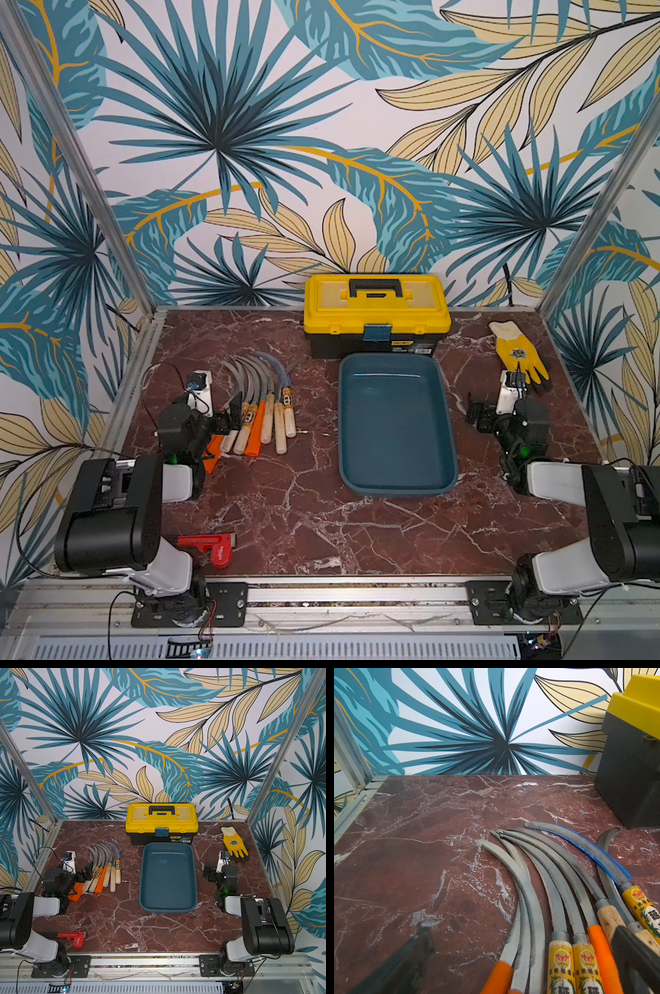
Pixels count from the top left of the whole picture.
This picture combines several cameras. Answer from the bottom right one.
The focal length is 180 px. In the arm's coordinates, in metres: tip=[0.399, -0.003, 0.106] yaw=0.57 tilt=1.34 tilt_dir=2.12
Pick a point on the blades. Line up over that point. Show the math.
Blades: pixel (544, 871)
Where the gripper would land: (514, 980)
Error right in the image ≈ 0.034 m
Error up in the image ≈ 0.107 m
Image right, in the arm's axes = (cos(yaw), sin(yaw)) = (cos(0.57), sin(0.57)) = (0.842, 0.540)
Image up, in the arm's axes = (-sin(yaw), cos(yaw)) = (-0.540, 0.842)
Move = error right · image right + error up · image up = 0.034 · (0.842, 0.540) + 0.107 · (-0.540, 0.842) = (-0.029, 0.108) m
New position = tip + move = (0.399, -0.003) + (-0.029, 0.108) = (0.370, 0.105) m
Length of the move = √((-0.029)² + 0.108²) = 0.112 m
Lined up before moving (within 0.02 m)? 0.112 ≥ 0.02, so no
